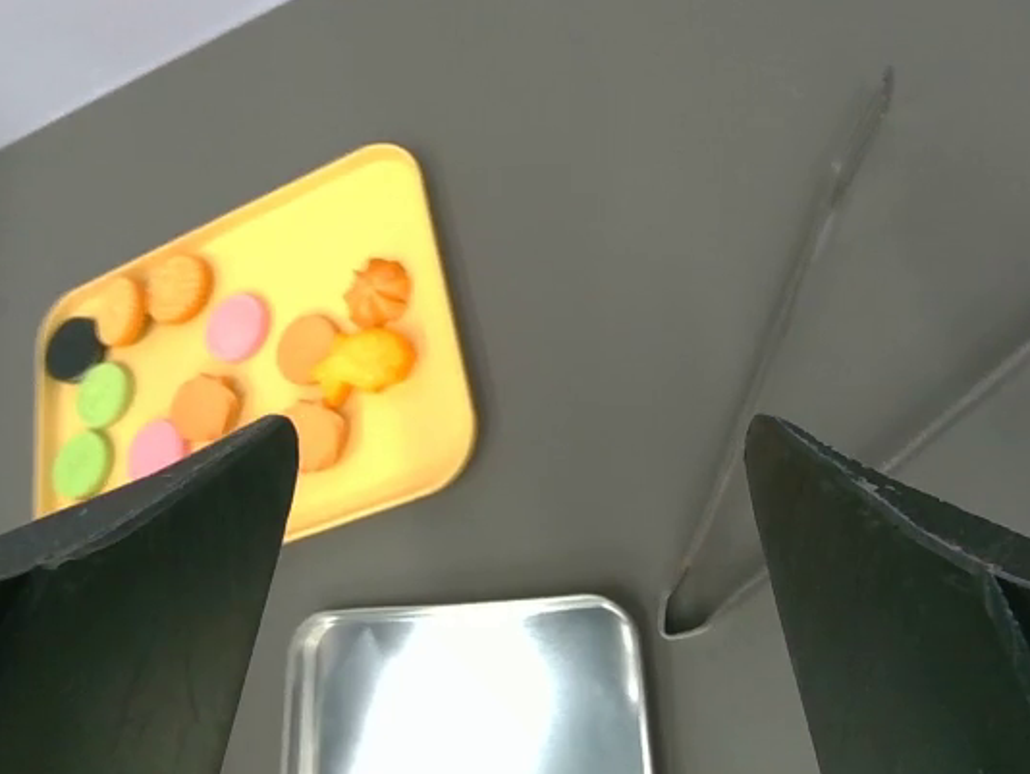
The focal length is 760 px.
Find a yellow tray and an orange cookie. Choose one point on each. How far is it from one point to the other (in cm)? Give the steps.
Yellow tray: pixel (292, 246), depth: about 48.2 cm
Orange cookie: pixel (180, 282), depth: about 49.3 cm
Difference in the image plane: about 8.1 cm
Depth difference = 49.3 - 48.2 = 1.1 cm
Distance = sqrt(difference in the image plane^2 + depth difference^2) = sqrt(8.1^2 + 1.1^2) = 8.2 cm
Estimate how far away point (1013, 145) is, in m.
0.34
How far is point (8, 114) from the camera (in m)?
0.61
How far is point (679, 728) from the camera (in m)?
0.32
